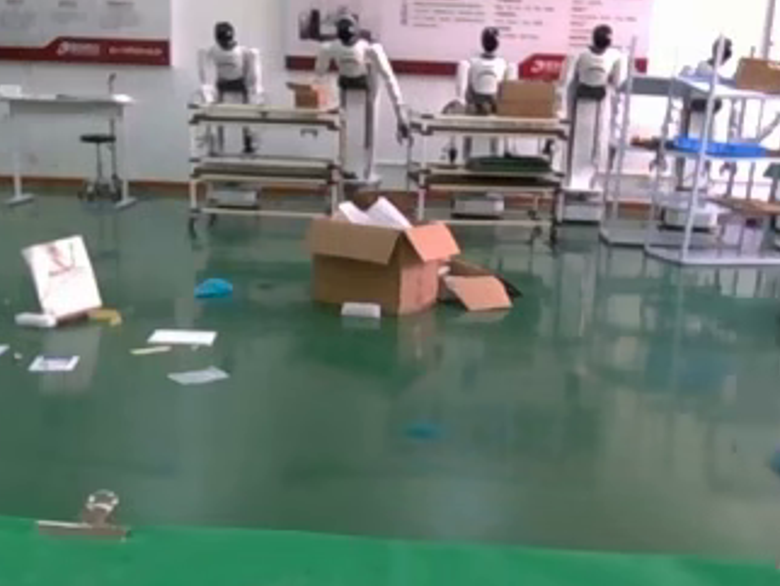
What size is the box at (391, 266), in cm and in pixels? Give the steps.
Physical size ≈ 58.6 cm
Endpoints: (313, 261), (439, 270)
Size in the image = √((439 − 313)² + (270 − 261)²) = 126 px
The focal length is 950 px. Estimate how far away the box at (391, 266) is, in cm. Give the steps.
Distance from the camera = focal length × physical size / size in the image = 950 × 58.6 / 126 = 441.8 cm
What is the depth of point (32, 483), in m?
2.642
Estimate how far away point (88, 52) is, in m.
6.539
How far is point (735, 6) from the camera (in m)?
6.404
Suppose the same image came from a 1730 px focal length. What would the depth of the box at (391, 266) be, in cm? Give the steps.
Distance from the camera = focal length × physical size / size in the image = 1730 × 58.6 / 126 = 804.6 cm
